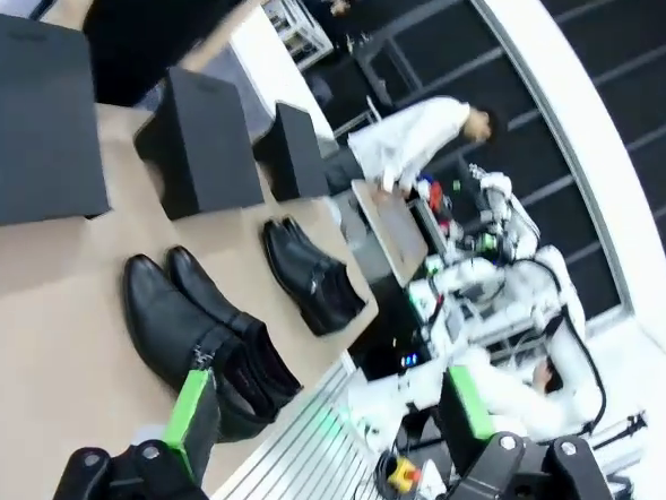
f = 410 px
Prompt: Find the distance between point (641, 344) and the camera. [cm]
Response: around 331.7 cm

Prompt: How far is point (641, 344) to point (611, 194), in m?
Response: around 1.648 m

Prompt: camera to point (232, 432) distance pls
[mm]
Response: around 463 mm

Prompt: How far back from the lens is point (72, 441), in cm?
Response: around 32.0 cm

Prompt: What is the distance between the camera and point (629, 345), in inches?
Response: around 136.8 in

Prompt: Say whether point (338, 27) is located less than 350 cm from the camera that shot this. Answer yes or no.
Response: no

